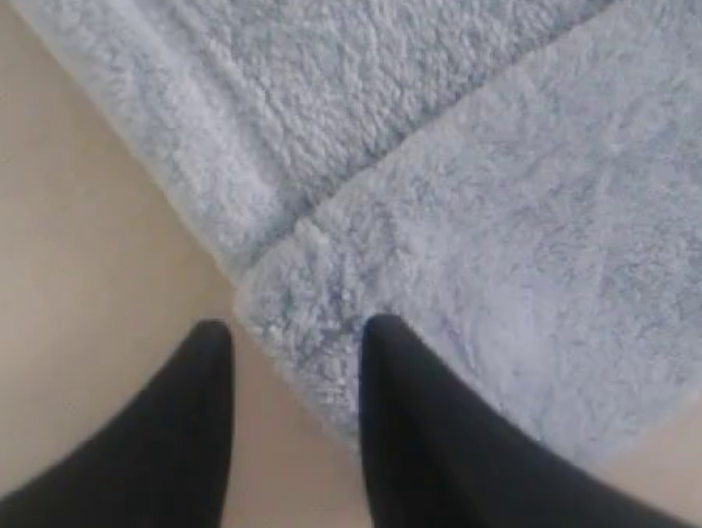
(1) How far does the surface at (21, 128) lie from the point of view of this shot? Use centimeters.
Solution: About 13.6 centimeters.
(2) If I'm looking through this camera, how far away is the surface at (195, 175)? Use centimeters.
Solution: About 13.8 centimeters.
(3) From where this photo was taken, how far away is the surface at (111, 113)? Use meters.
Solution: About 0.134 meters.
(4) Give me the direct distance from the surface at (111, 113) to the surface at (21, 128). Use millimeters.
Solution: About 18 millimeters.
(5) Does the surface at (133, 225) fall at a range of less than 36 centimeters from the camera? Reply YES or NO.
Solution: YES.
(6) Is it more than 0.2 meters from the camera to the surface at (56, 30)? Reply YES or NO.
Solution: NO.
